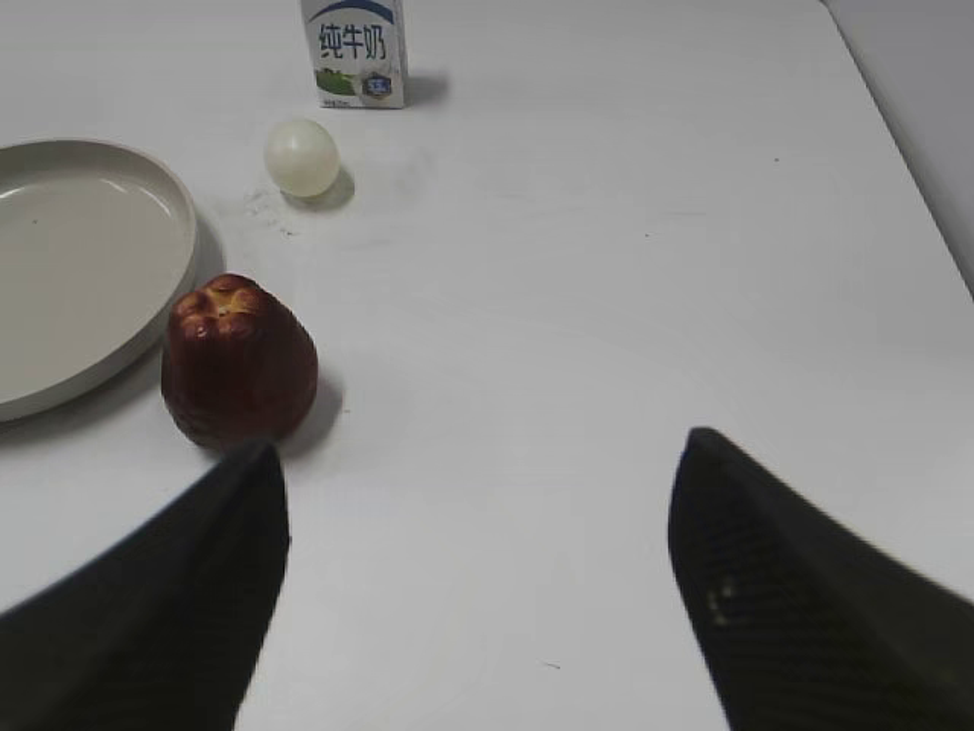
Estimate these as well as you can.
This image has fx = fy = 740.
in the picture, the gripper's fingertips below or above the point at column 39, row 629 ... Above
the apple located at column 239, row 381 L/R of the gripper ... Left
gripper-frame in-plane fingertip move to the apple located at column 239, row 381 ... 11.0 cm left, 9.0 cm down
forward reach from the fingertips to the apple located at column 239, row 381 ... 21.3 cm
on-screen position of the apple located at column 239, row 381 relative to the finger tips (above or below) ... Above
